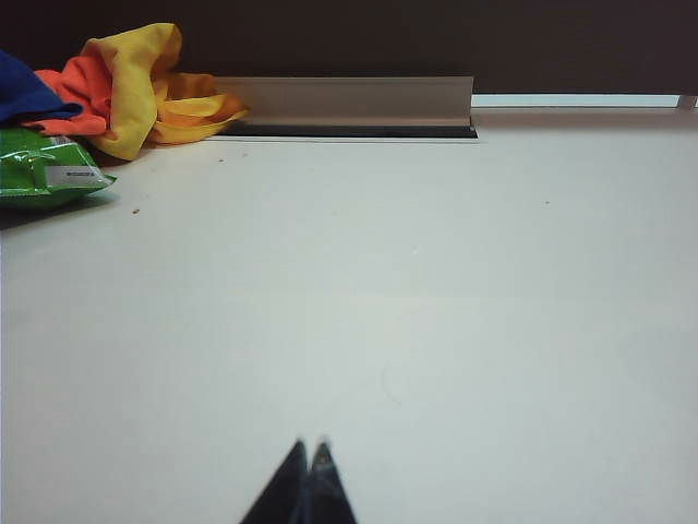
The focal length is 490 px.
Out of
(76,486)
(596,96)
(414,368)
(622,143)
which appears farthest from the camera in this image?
(596,96)

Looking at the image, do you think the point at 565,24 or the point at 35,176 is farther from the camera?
the point at 565,24

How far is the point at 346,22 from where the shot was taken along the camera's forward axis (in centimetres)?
66.7

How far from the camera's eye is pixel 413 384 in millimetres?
284

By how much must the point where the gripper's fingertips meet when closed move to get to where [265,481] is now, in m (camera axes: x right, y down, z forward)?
(-0.035, 0.065, 0.140)

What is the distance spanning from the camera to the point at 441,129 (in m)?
0.660

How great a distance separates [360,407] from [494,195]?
0.291 meters

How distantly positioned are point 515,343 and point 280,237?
216 mm

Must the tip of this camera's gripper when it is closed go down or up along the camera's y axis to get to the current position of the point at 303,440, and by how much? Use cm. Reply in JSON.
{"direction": "down", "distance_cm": 5.3}

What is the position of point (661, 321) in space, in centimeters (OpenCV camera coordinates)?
(19.7, 3.8, 32.4)

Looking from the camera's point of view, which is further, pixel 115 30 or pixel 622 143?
pixel 115 30

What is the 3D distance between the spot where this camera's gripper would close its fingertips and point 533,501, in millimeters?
172

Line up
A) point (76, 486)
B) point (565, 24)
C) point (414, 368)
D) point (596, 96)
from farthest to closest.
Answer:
point (596, 96), point (565, 24), point (414, 368), point (76, 486)

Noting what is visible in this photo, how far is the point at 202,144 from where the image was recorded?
632 millimetres

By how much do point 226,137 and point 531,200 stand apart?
397mm

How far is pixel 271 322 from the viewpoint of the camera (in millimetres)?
333

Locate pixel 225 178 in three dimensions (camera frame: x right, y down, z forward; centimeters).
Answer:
(-14.5, -9.2, 54.0)

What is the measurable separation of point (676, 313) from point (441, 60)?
1.599 feet

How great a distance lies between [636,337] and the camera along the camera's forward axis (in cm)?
31.2

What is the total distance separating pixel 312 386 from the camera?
28.4 cm

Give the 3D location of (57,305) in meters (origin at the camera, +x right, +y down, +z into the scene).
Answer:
(-0.214, 0.030, 0.354)

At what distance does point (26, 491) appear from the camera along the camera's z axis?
0.234 meters

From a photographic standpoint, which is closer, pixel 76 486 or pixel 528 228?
pixel 76 486

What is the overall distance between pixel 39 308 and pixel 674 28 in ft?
2.545

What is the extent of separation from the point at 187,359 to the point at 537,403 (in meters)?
0.206

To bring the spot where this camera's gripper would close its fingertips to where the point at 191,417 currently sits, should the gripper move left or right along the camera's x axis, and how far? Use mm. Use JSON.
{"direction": "left", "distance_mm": 81}

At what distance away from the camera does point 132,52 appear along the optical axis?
0.565 metres
